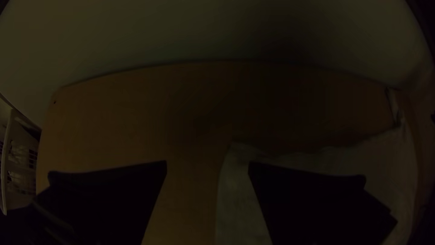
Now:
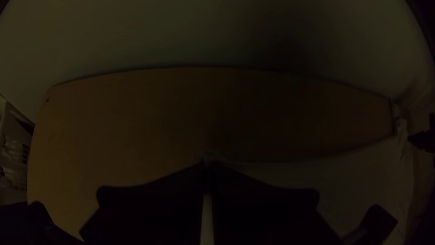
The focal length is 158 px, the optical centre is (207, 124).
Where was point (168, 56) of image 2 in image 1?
[166, 55]
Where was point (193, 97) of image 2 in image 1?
[189, 89]
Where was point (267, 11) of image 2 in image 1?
[250, 8]
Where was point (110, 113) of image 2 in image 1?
[115, 108]
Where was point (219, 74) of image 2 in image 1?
[212, 68]
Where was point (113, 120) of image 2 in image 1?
[118, 114]
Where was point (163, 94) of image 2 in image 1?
[163, 88]
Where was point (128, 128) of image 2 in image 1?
[132, 119]
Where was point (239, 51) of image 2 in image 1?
[229, 46]
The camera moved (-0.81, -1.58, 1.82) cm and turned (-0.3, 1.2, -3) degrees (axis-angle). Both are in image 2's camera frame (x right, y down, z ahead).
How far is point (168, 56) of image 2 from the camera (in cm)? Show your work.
Same point in image 1: (166, 55)
Lens distortion: too large to triangulate
Depth by eye: about 18.2 cm
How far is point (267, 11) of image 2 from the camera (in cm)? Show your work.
Same point in image 1: (250, 8)
Lens distortion: too large to triangulate
Depth by eye: about 12.1 cm
